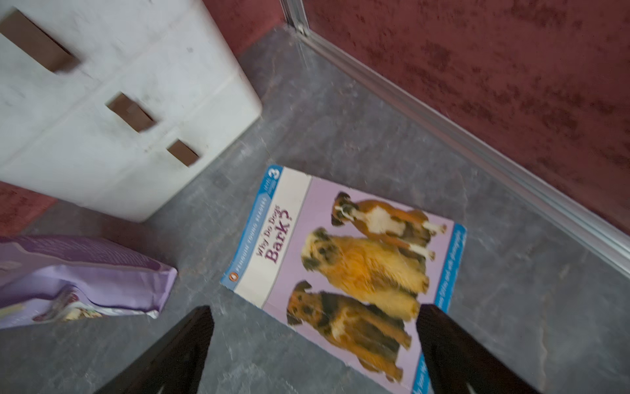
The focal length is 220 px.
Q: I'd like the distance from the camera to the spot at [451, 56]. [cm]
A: 26.3 cm
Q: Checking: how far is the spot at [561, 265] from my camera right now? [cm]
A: 19.6 cm
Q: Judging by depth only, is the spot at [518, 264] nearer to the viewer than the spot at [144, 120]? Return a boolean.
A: true
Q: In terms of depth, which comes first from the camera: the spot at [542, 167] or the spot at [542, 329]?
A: the spot at [542, 329]
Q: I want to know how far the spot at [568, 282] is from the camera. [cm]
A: 19.0 cm
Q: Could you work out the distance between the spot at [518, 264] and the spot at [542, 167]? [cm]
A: 12.6 cm
